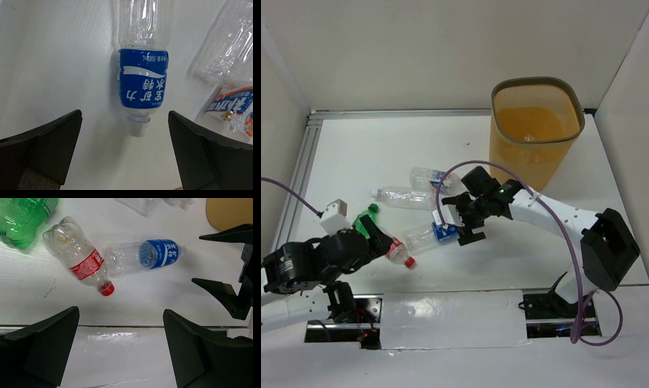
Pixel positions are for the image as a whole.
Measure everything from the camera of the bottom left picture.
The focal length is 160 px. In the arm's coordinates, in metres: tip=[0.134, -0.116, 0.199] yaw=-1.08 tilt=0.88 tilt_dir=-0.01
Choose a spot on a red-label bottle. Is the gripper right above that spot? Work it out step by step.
Red-label bottle: pixel (81, 261)
Where the gripper would land: (76, 290)
Error right in the image: about -0.001 m
Error up in the image: about 0.055 m
Image right, in the arm's axes = (cos(yaw), sin(yaw)) = (cos(-1.08), sin(-1.08)) = (0.471, -0.882)
Image up, in the arm's axes = (-sin(yaw), cos(yaw)) = (0.882, 0.471)
Move = error right * image right + error up * image up = -0.001 * (0.471, -0.882) + 0.055 * (0.882, 0.471) = (0.048, 0.027) m
Goal = tip + move = (0.134, -0.116) + (0.048, 0.027) = (0.182, -0.089) m
Distance to move = sqrt(0.048^2 + 0.027^2) = 0.055 m
Lined up (within 0.02 m)? 0.055 >= 0.02, so no
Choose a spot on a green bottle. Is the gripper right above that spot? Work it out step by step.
Green bottle: pixel (24, 216)
Where the gripper would land: (76, 290)
Error right in the image: about -0.079 m
Error up in the image: about 0.114 m
Image right, in the arm's axes = (cos(yaw), sin(yaw)) = (cos(-1.08), sin(-1.08)) = (0.471, -0.882)
Image up, in the arm's axes = (-sin(yaw), cos(yaw)) = (0.882, 0.471)
Move = error right * image right + error up * image up = -0.079 * (0.471, -0.882) + 0.114 * (0.882, 0.471) = (0.063, 0.123) m
Goal = tip + move = (0.134, -0.116) + (0.063, 0.123) = (0.197, 0.007) m
Distance to move = sqrt(0.063^2 + 0.123^2) = 0.138 m
Lined up (within 0.02 m)? 0.138 >= 0.02, so no
